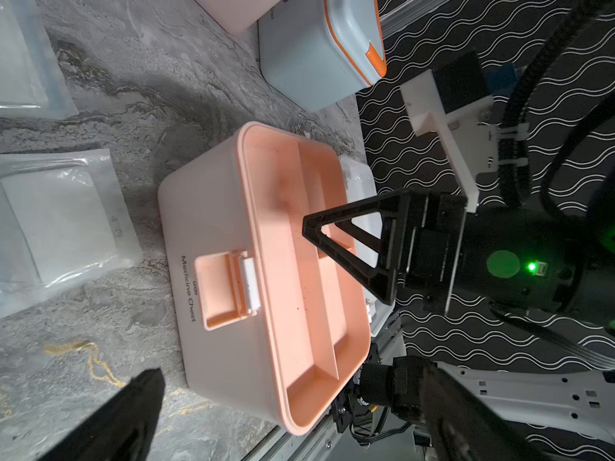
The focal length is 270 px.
Question: what sideways move puts the gripper in line with the peach plastic tray near 265,343?
Answer: Left: 2.1 centimeters.

Question: Advance the TCP 20 centimeters along its approach direction: would it remain short of the peach plastic tray near 265,343?
Answer: Nope.

